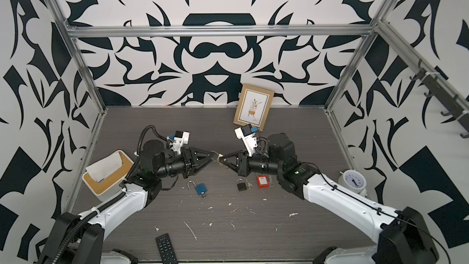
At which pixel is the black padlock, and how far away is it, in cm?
(241, 185), 96.3 cm
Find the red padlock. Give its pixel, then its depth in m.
(262, 181), 0.961 m
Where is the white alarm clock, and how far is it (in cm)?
(353, 179), 94.8 cm
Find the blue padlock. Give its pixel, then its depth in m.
(201, 189), 0.952 m
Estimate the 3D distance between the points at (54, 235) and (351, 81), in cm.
125.2
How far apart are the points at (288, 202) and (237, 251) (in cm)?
27.3
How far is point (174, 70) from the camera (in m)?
1.13
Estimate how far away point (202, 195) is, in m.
0.93
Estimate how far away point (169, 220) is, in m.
0.88
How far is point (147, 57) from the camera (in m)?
1.07
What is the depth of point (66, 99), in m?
0.99
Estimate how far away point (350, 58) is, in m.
1.08
